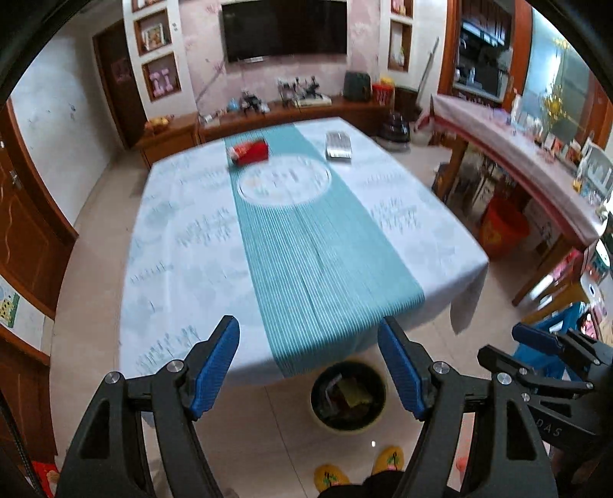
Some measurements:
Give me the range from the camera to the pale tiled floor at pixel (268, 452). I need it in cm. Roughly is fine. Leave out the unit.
65
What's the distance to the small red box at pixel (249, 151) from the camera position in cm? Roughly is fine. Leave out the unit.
51
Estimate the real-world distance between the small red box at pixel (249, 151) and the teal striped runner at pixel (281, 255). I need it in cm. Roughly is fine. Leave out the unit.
31
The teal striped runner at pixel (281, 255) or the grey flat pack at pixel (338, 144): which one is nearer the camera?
teal striped runner
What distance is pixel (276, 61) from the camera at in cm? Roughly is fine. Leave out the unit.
151
